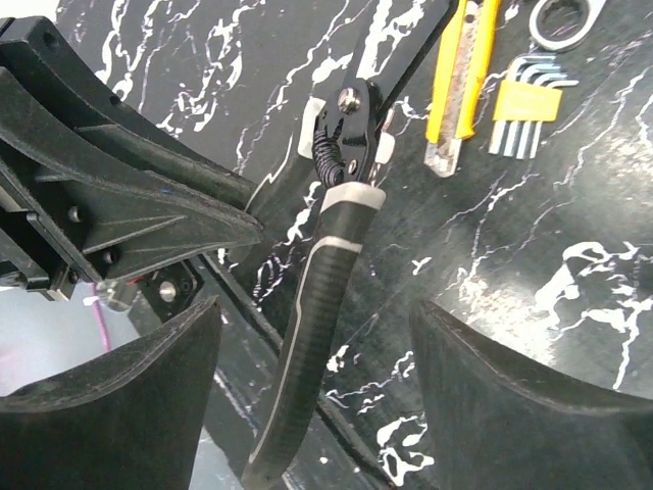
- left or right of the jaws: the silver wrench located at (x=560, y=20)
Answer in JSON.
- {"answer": "right"}
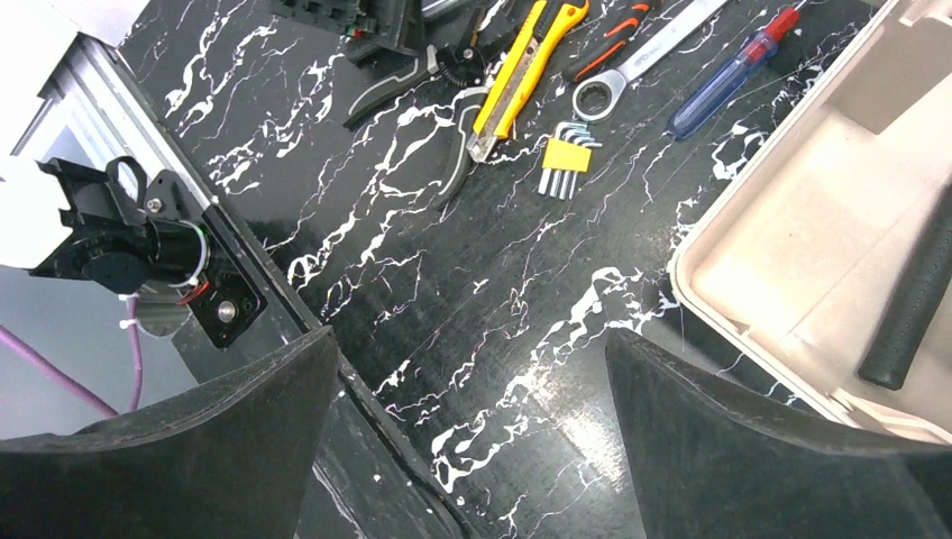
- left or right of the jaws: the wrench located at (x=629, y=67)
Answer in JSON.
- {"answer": "right"}
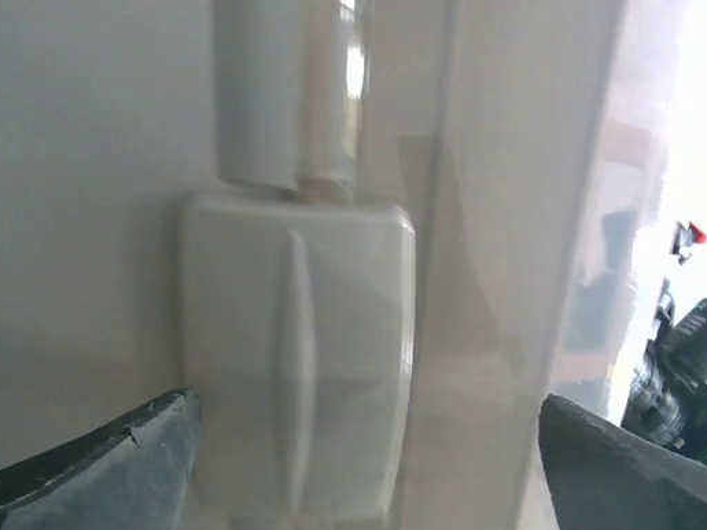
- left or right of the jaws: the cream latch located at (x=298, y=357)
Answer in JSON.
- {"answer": "left"}
